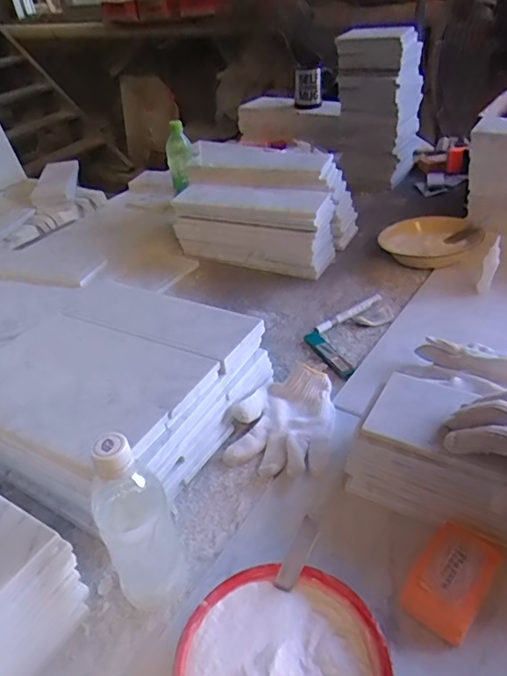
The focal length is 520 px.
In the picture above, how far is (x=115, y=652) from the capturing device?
475 millimetres

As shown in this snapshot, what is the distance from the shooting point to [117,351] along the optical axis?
690 millimetres

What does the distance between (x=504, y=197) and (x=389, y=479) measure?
0.702 metres

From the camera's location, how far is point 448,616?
461 millimetres

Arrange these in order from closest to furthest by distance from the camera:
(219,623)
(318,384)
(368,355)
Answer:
(219,623), (318,384), (368,355)

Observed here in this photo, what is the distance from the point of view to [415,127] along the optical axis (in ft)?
4.270

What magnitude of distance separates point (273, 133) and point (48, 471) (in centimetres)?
127.4

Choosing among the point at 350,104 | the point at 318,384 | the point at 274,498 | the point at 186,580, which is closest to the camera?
the point at 186,580

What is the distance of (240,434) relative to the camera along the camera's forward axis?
2.277 feet

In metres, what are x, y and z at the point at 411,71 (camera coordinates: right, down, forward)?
(0.347, -0.584, 1.142)

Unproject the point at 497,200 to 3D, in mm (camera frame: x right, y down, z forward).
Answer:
(462, -259, 983)

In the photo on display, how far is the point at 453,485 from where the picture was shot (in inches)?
20.10

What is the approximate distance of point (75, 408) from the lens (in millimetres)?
616

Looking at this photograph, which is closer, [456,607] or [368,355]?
[456,607]

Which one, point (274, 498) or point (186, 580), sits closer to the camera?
point (186, 580)

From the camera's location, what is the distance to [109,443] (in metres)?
0.414

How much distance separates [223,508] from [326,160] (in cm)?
77.9

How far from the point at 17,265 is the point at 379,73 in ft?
2.888

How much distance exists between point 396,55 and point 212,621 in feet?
3.633

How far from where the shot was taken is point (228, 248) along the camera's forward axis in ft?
3.370

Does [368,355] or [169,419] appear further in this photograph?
[368,355]

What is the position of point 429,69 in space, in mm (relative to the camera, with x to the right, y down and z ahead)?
(486, -740, 1438)

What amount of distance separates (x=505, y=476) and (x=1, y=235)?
6.575 ft
